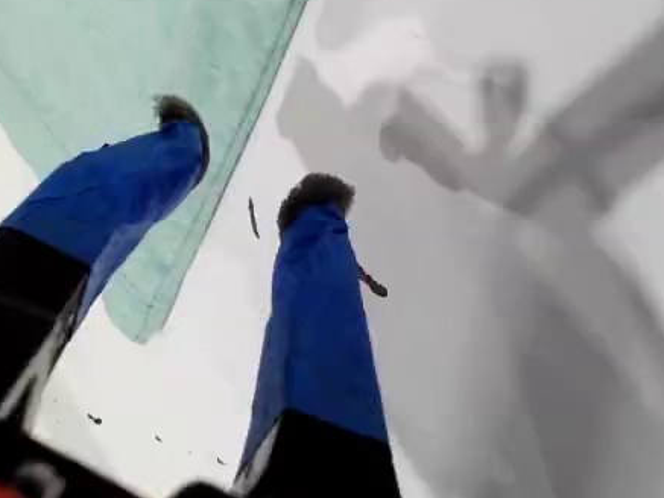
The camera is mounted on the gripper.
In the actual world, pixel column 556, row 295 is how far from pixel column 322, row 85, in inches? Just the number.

3.1

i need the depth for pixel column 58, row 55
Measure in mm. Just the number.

276

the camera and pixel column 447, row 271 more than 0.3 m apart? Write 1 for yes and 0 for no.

0

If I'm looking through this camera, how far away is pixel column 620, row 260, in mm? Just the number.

151

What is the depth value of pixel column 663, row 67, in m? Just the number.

0.140

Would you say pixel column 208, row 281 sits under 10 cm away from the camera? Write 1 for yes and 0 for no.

0

